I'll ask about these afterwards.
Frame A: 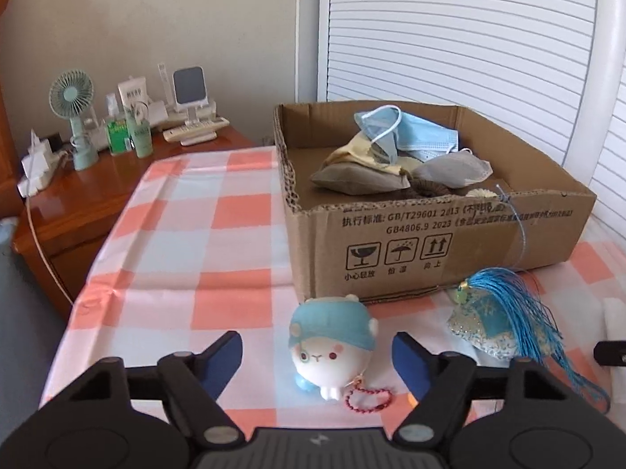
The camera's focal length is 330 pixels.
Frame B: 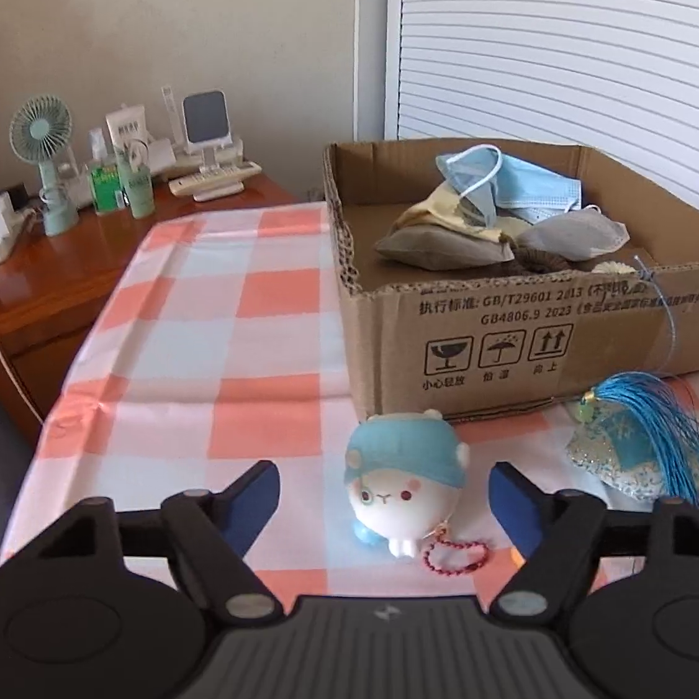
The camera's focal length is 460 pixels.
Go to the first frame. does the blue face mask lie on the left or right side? right
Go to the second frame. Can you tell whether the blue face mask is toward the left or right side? right
